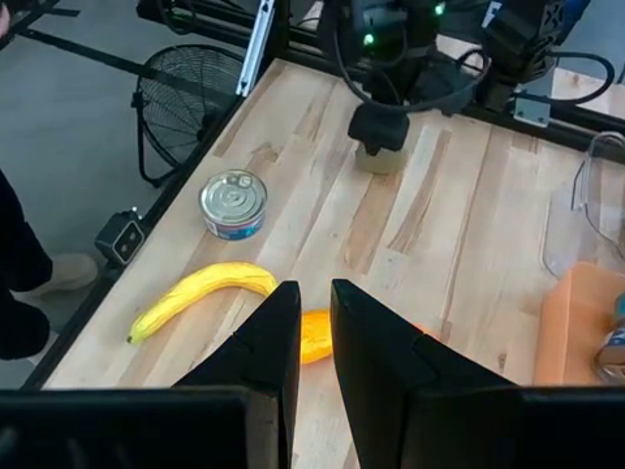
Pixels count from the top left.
Q1. how much deeper in the frame is the surface at [132, 202] than the surface at [244, 103]
Say it as you would aloud.
A1. Eight hundred seventy-eight millimetres.

Q2. Between the surface at [610, 235] and the surface at [535, 249], how far is it? Say it as you would aloud.
A2. One hundred nine millimetres.

Q3. Compute the norm of the vector from the surface at [378, 117] to the surface at [544, 312]. Say it as you would aloud.
A3. Three hundred two millimetres.

Q4. In three-dimensional space, how far apart are the surface at [349, 119] and the surface at [132, 202]? Say it as you would aloud.
A4. One thousand one hundred forty-three millimetres.

Q5. Going by depth from the camera, is the surface at [349, 119] the nearer one relative to the surface at [535, 249]? Answer yes or no.
A5. No.

